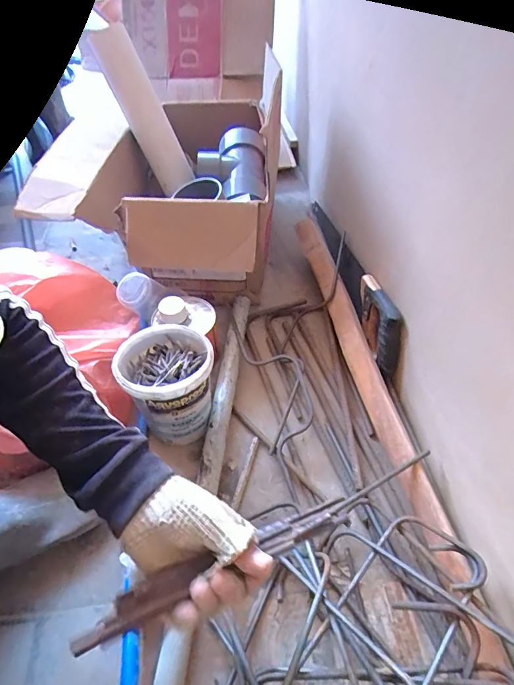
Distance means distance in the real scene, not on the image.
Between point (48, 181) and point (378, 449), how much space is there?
0.695m

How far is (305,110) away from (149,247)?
621 millimetres

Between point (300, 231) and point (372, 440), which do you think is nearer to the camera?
point (372, 440)

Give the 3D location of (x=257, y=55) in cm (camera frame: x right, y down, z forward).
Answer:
(0.1, -66.2, 96.9)

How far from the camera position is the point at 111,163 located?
802 millimetres

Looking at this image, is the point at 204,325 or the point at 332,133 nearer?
the point at 204,325

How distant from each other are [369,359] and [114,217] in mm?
506

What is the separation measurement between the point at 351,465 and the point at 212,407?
0.702 feet

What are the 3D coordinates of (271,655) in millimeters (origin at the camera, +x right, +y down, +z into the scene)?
(15, 337, 453)

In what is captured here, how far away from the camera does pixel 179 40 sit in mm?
1067

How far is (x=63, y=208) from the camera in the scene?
2.273 feet

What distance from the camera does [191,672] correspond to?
0.431 m

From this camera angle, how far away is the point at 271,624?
46.7 cm

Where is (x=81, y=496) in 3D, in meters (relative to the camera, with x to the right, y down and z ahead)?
(-0.152, 0.134, 0.366)

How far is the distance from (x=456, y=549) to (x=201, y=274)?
55.7cm

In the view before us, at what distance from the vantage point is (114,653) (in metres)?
0.461

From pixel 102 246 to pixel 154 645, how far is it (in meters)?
0.807

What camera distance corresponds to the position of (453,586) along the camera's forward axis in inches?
16.66

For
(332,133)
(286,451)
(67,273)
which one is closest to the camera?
(286,451)

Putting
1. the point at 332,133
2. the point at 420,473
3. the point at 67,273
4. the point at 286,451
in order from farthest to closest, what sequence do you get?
the point at 332,133
the point at 67,273
the point at 286,451
the point at 420,473

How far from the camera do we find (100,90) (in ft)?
4.925

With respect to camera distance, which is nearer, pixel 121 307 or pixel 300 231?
pixel 121 307

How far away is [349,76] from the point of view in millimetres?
691
